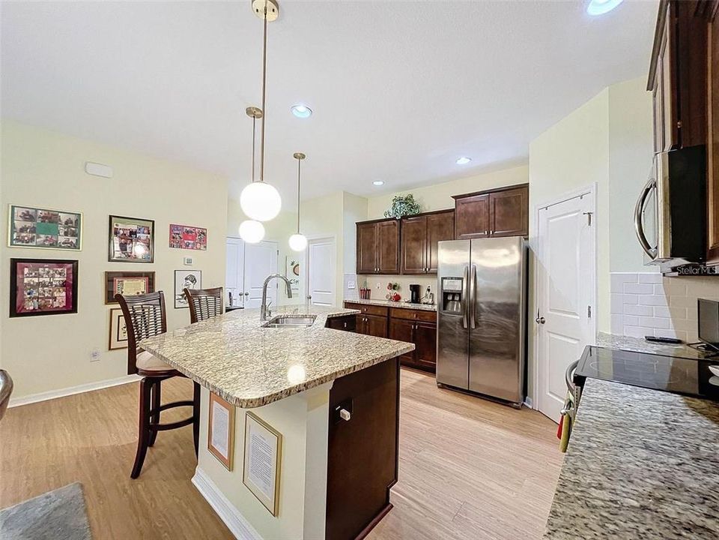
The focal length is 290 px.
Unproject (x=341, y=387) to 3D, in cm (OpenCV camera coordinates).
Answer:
(-8, 54, 135)

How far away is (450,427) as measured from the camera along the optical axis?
2.60m

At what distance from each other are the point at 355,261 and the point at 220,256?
223cm

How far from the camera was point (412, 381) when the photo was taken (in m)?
3.77

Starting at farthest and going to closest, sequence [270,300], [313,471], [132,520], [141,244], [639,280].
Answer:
1. [270,300]
2. [141,244]
3. [639,280]
4. [132,520]
5. [313,471]

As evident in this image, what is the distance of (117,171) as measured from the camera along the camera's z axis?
346 centimetres

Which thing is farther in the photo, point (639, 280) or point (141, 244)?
point (141, 244)

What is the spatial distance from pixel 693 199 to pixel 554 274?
7.05 feet

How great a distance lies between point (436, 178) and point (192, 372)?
410 cm

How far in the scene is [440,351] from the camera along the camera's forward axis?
351 centimetres

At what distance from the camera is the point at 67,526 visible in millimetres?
1527

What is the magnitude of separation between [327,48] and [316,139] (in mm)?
1279

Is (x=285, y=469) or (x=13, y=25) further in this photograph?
(x=13, y=25)

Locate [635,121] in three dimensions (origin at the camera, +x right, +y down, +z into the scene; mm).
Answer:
(1967, -1059, 2090)

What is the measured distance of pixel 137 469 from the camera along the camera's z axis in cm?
190

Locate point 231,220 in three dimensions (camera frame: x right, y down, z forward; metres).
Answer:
(-2.46, -0.94, 5.62)

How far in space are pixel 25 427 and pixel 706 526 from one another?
13.1ft

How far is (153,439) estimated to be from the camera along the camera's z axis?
220cm

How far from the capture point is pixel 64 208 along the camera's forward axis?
313 cm

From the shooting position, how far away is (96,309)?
333cm

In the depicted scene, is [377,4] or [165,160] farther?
[165,160]

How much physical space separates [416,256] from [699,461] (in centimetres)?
401

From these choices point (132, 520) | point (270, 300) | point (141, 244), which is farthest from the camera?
point (270, 300)
